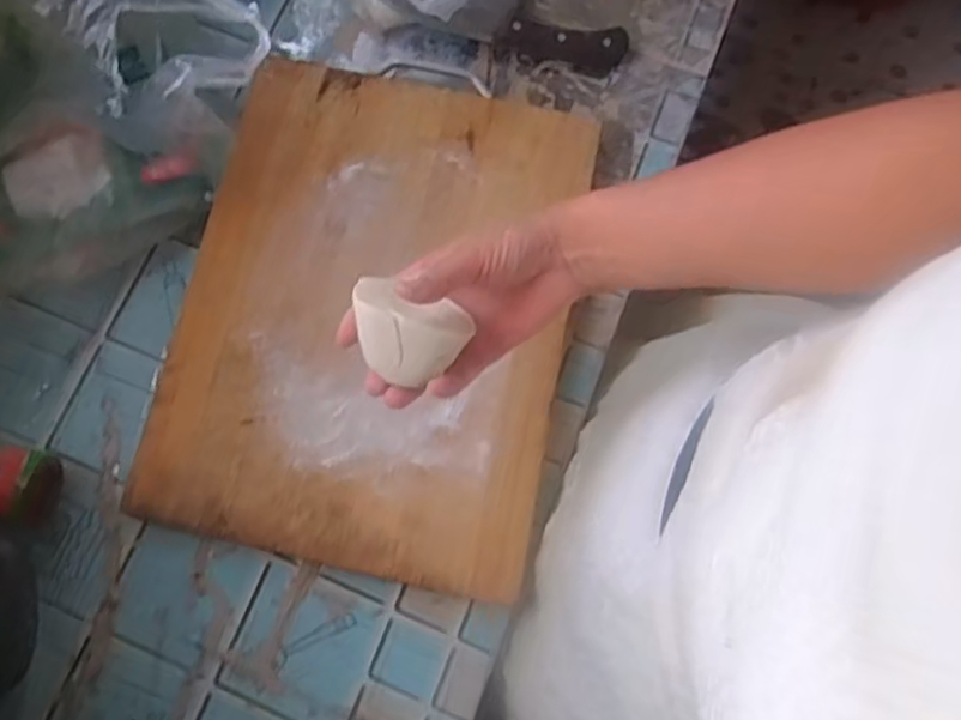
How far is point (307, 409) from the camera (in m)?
0.622
